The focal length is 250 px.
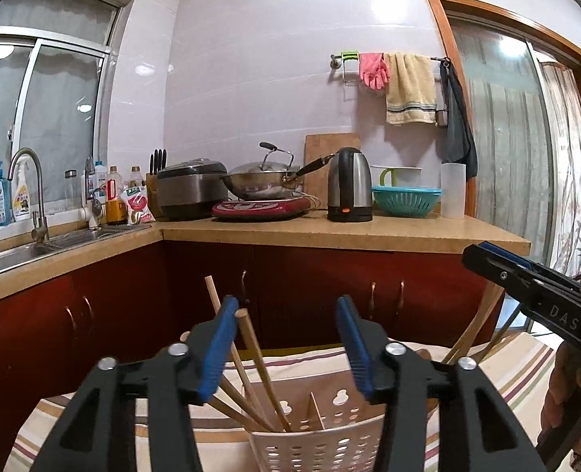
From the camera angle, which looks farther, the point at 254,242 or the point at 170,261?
the point at 170,261

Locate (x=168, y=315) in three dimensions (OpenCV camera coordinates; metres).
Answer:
(-0.442, 0.286, 0.797)

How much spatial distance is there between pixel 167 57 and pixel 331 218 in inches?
64.40

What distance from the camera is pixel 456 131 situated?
0.80m

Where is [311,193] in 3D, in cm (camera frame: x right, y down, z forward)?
(9.3, -19.0, 109.5)

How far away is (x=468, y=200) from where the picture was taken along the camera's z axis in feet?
2.98

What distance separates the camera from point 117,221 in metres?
0.92

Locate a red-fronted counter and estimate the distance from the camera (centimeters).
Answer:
[328,233], 60.0 centimeters

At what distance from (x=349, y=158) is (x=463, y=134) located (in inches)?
23.43

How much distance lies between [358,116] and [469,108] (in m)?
0.56

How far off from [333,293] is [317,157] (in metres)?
0.69

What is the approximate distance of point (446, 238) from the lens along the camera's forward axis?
505 millimetres

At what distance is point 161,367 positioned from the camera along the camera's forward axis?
2.54 inches

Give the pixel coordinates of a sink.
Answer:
[25,249]

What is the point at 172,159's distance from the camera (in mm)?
1390

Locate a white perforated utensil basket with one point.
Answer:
(311, 455)

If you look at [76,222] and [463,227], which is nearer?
[463,227]

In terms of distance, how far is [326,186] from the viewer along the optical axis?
1.06 m

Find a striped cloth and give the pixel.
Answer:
[49,426]

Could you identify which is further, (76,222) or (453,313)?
(76,222)

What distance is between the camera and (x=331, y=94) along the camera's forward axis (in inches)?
41.08
